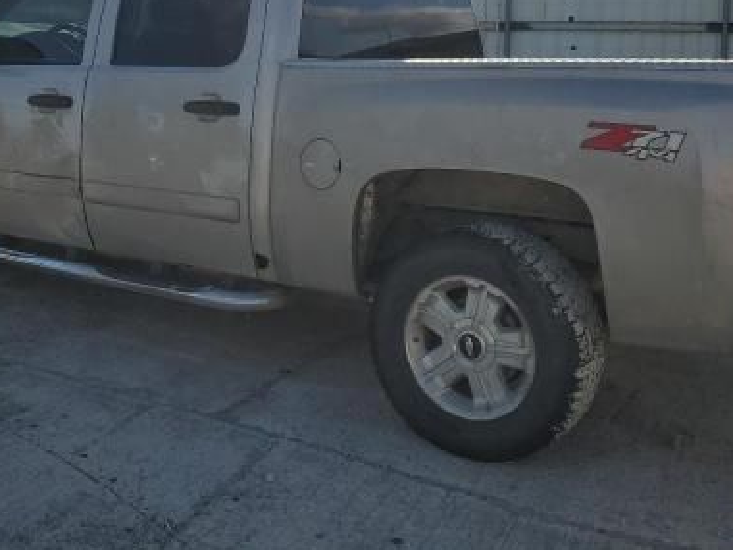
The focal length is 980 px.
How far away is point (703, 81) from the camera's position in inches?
118

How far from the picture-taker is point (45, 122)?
4603mm

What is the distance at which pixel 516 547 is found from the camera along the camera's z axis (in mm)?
3100

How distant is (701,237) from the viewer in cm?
308

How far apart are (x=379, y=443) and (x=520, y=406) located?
62 centimetres

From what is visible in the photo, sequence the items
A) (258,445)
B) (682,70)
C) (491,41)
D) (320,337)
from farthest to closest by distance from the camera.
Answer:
(491,41) > (320,337) > (258,445) > (682,70)

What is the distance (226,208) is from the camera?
407cm

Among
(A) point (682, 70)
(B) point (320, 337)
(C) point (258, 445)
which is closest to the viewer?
(A) point (682, 70)

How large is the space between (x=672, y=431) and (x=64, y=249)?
3048mm

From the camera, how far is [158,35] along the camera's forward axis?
433 centimetres

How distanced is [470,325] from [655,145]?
92cm

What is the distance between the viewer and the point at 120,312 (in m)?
5.34

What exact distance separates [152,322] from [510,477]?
2.37 metres

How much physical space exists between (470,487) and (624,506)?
20.2 inches

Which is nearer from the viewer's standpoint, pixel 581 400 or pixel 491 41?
pixel 581 400

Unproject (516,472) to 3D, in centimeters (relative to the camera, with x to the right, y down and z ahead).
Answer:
(53, 70, 356)

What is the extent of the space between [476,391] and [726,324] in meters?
0.90

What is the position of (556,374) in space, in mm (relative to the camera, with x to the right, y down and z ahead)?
(640, 331, 3346)

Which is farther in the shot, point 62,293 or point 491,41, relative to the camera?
point 491,41

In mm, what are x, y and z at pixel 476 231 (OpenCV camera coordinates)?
(391, -156, 3504)

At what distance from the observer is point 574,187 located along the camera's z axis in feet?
10.6

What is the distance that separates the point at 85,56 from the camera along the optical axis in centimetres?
450

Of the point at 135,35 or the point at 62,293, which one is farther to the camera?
the point at 62,293
